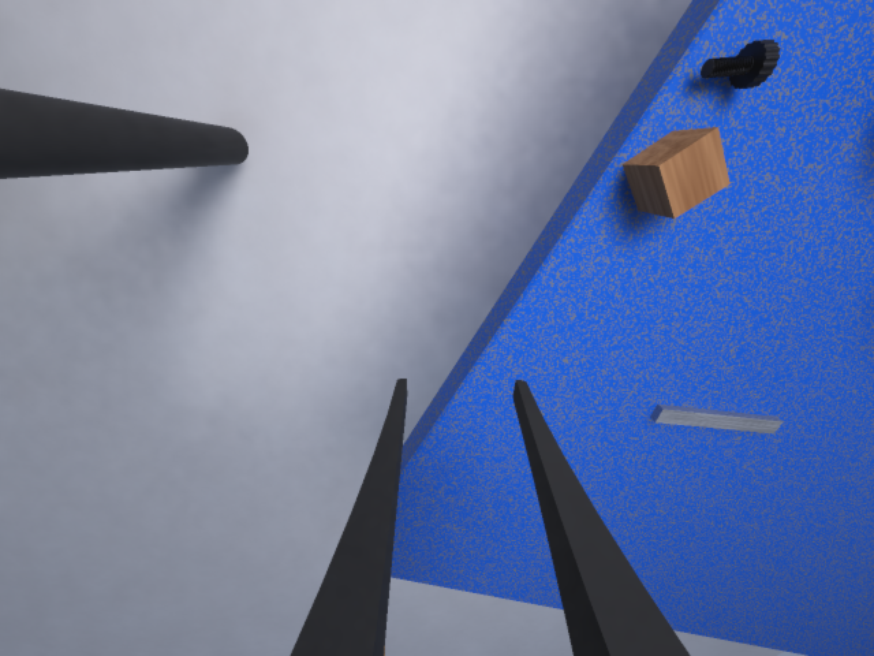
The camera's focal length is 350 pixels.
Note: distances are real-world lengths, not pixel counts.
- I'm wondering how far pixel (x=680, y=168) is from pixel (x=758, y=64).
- 59 millimetres.
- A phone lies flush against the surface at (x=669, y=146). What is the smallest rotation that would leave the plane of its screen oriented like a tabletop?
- 90 degrees.
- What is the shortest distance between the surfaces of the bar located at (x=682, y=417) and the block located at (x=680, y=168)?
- 161 millimetres.
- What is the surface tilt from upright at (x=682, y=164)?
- 90 degrees.
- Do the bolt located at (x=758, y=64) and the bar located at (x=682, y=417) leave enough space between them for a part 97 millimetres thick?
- Yes.
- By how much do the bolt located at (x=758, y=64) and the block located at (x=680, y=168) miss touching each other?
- 22 millimetres.
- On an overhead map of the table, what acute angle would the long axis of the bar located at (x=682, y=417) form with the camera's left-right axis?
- 12 degrees.
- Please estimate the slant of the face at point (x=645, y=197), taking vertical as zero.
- 0 degrees.
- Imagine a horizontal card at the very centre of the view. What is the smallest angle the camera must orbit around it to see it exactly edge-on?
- 63 degrees.
